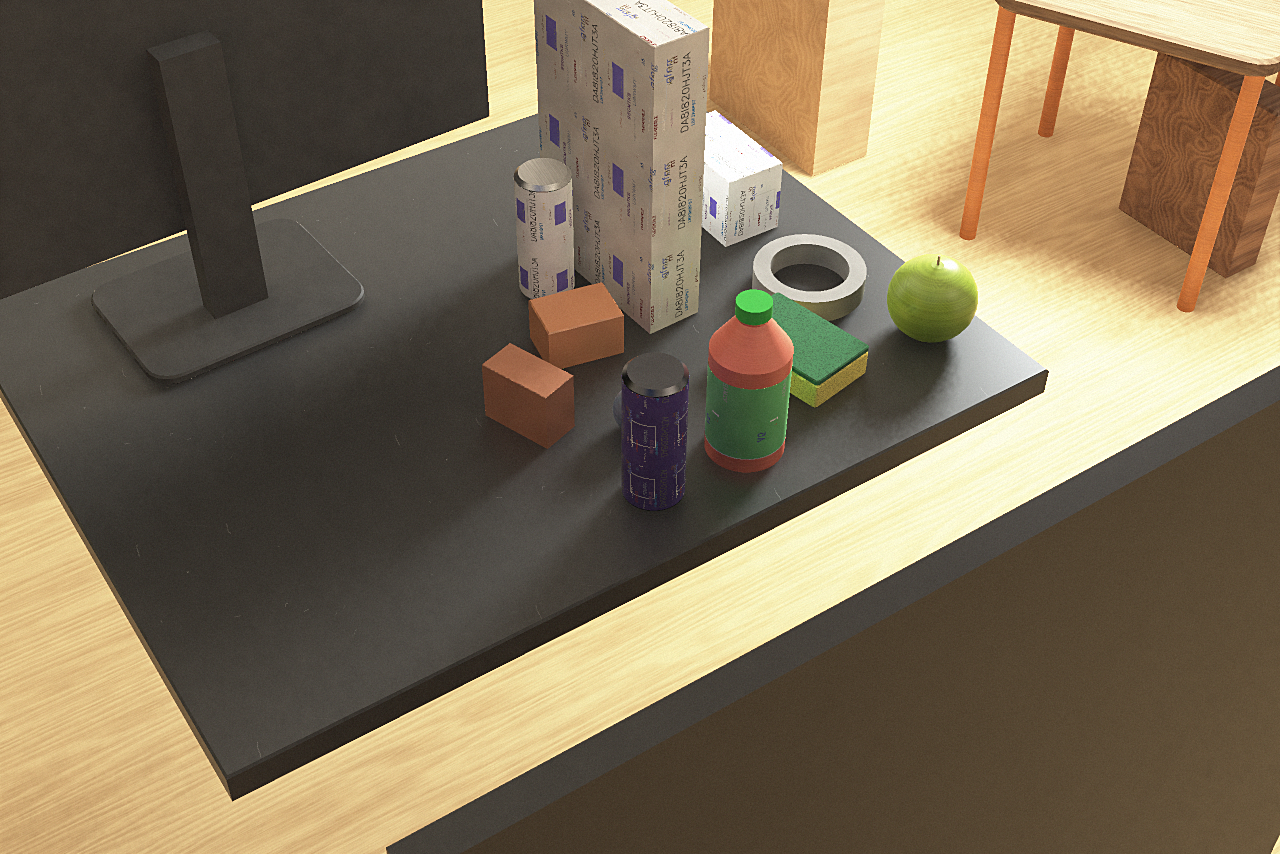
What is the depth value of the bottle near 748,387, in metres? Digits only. 1.30
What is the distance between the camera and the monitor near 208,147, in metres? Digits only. 1.39
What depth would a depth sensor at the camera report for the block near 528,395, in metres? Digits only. 1.36
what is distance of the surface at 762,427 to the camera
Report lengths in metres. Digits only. 1.33
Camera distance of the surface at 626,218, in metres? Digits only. 1.45
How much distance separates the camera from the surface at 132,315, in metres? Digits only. 1.50
